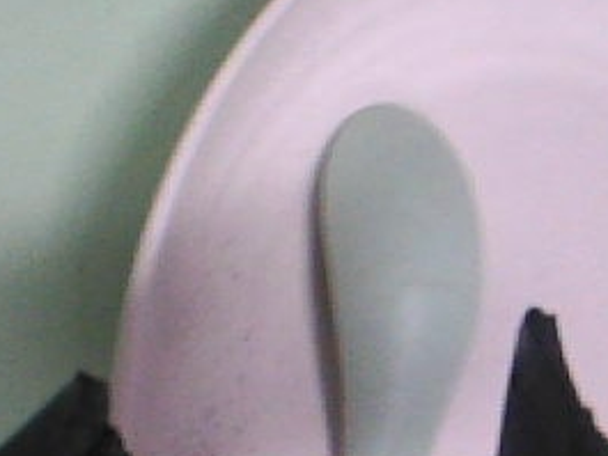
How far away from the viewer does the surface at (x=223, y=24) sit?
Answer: 8.7 inches
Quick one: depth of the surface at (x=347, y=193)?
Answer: 8.5 inches
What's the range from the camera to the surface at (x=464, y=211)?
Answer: 8.8 inches
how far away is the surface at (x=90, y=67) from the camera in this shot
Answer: 8.1 inches
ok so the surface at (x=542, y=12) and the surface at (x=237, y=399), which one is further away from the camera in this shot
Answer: the surface at (x=542, y=12)
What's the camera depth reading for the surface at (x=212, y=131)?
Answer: 7.1 inches
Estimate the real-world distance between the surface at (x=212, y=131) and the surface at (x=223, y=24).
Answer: 1.8 inches
